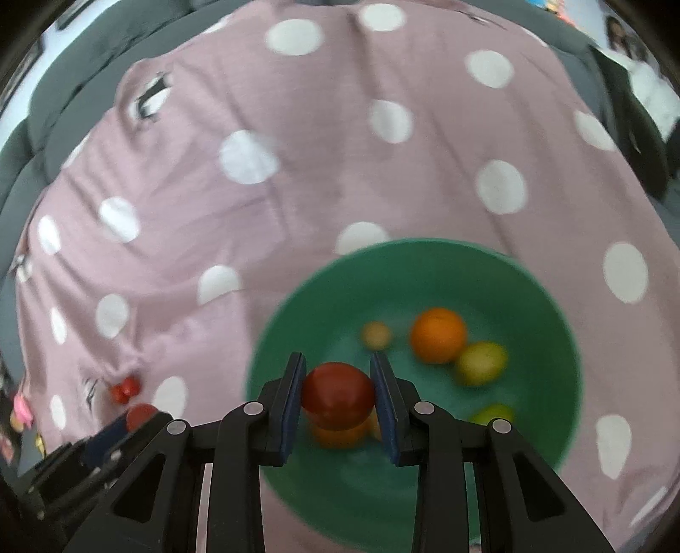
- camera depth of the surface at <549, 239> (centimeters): 22.0
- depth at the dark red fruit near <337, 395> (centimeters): 9.6
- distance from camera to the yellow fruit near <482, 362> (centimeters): 15.9
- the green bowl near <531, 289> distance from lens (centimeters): 14.1
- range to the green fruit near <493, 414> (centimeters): 13.6
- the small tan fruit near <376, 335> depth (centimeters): 21.2
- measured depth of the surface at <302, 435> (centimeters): 16.7
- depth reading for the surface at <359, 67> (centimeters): 25.2
